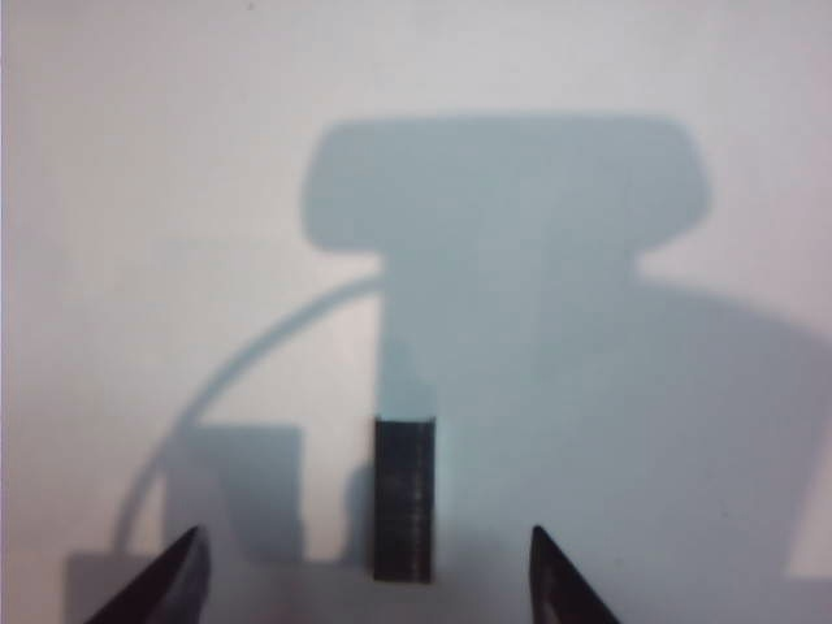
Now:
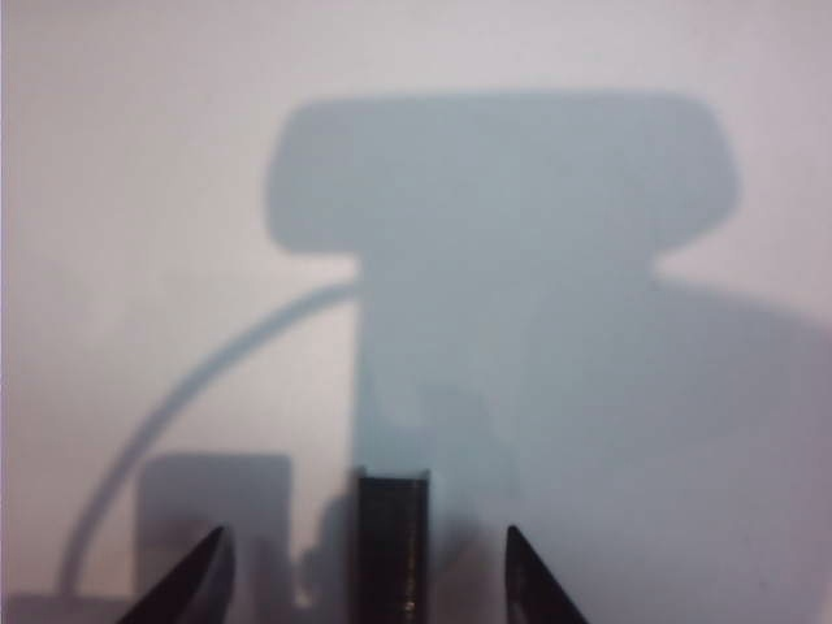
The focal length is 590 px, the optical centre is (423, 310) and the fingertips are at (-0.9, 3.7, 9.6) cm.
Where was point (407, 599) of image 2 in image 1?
[414, 526]
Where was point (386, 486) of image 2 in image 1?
[397, 428]
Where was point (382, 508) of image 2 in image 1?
[395, 447]
